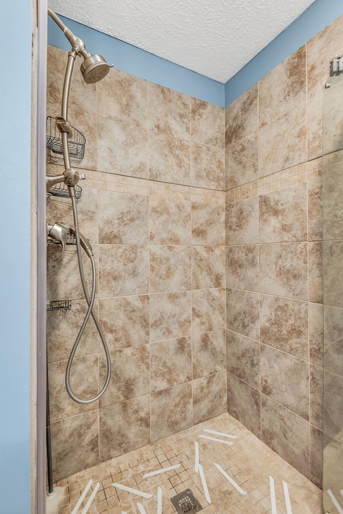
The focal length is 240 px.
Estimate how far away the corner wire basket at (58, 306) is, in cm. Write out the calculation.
Endpoints: (46, 306), (71, 305)
Real span ≈ 12.4 cm
Span in pixels = √((71 − 46)² + (306 − 305)²) = 25 px
Depth = focal length × real span ÷ span in pixels = 240 × 12.4 ÷ 25 = 119.0 cm
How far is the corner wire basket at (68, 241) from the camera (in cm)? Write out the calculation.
Endpoints: (47, 238), (75, 239)
Real span ≈ 13.8 cm
Span in pixels = √((75 − 47)² + (239 − 238)²) = 28 px
Depth = focal length × real span ÷ span in pixels = 240 × 13.8 ÷ 28 = 118.3 cm
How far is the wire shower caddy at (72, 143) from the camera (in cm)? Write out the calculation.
Endpoints: (47, 116), (82, 159)
Real span ≈ 28.0 cm
Span in pixels = √((82 − 47)² + (159 − 116)²) = 55 px
Depth = focal length × real span ÷ span in pixels = 240 × 28.0 ÷ 55 = 122.2 cm
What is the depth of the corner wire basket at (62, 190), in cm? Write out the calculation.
Endpoints: (48, 191), (80, 196)
Real span ≈ 16.3 cm
Span in pixels = √((80 − 48)² + (196 − 191)²) = 32 px
Depth = focal length × real span ÷ span in pixels = 240 × 16.3 ÷ 32 = 122.2 cm
